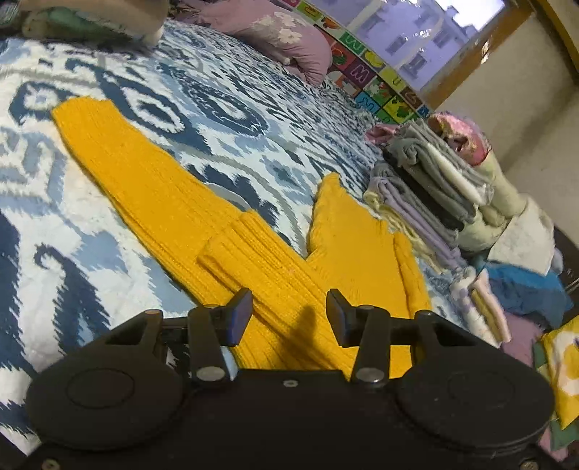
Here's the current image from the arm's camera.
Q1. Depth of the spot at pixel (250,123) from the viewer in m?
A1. It's roughly 0.385 m from the lens.

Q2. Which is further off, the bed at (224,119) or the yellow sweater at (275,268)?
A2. Farther: the bed

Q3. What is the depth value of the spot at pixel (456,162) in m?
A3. I'd estimate 0.471 m.

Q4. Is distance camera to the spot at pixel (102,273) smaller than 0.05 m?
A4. No.

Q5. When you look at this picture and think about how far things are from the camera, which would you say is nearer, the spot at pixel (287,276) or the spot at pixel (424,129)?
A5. The spot at pixel (287,276), I think.

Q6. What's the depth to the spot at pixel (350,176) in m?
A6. Its depth is about 0.532 m.

